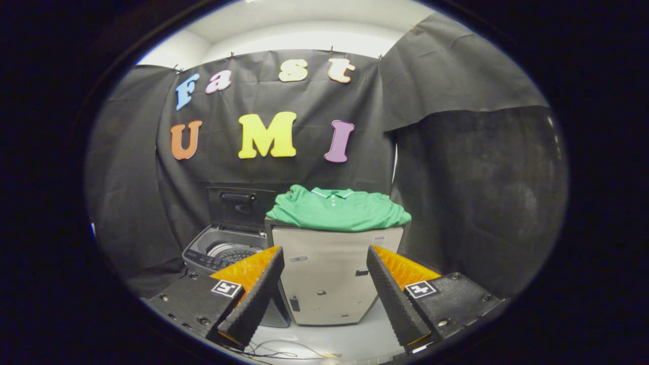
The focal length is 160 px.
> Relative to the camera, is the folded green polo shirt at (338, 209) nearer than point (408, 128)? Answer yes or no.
Yes
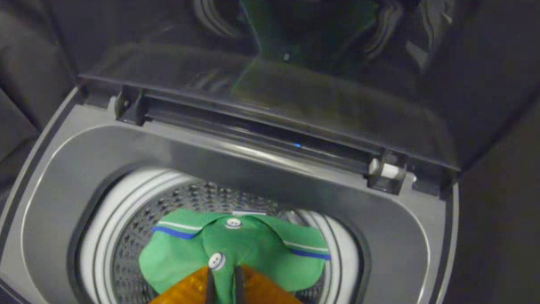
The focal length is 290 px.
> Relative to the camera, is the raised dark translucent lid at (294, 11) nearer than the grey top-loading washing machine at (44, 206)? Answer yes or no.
Yes
